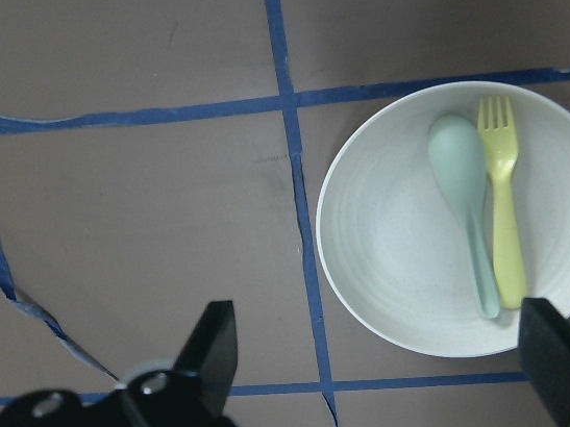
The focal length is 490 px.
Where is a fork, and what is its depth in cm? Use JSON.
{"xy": [496, 127], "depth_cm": 30.7}
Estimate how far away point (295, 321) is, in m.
0.376
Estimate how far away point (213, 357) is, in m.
0.119
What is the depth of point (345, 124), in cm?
32.2
